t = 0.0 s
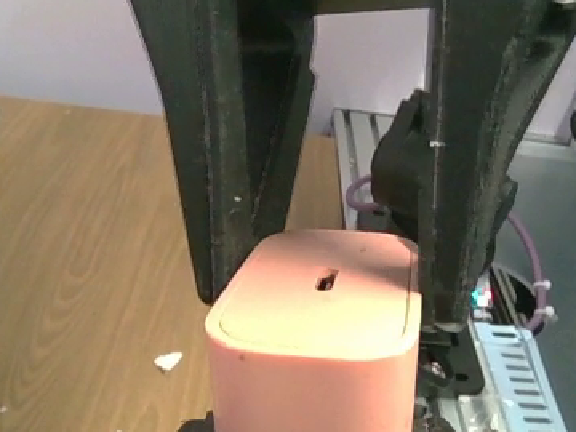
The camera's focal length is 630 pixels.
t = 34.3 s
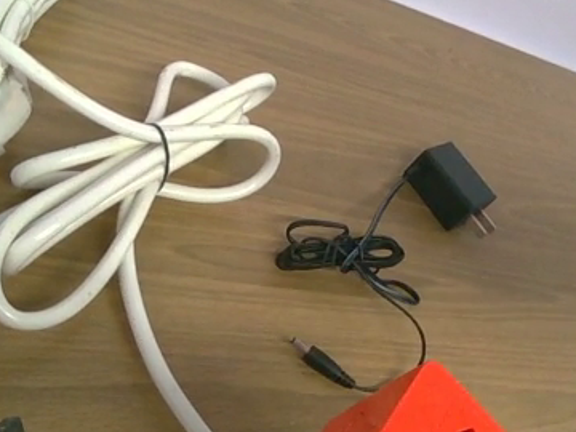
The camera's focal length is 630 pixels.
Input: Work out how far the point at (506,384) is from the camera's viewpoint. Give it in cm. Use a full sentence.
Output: The distance between the lens and the point at (506,384) is 33.9 cm.
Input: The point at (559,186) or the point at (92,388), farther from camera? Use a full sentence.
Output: Of the point at (559,186) and the point at (92,388), the more remote from the camera is the point at (559,186).
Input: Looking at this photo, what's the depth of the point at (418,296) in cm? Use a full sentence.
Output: As far as I can tell, the point at (418,296) is 34.5 cm from the camera.
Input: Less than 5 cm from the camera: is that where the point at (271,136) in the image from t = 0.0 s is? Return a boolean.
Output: False
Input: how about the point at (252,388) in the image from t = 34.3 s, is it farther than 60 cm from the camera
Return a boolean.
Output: False
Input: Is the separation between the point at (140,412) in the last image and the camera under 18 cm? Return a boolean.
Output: False
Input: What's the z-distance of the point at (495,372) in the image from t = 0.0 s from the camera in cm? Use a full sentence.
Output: From where the picture was taken, the point at (495,372) in the image from t = 0.0 s is about 41.8 cm away.
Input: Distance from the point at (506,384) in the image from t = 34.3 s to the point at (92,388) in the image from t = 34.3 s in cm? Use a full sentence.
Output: Measured in 3D, the distance from the point at (92,388) in the image from t = 34.3 s to the point at (506,384) in the image from t = 34.3 s is 22.2 cm.
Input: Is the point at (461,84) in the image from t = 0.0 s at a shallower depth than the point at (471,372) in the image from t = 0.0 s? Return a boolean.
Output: True
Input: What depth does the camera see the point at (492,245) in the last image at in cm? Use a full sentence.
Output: Seen from the camera, the point at (492,245) in the last image lies at a depth of 41.1 cm.
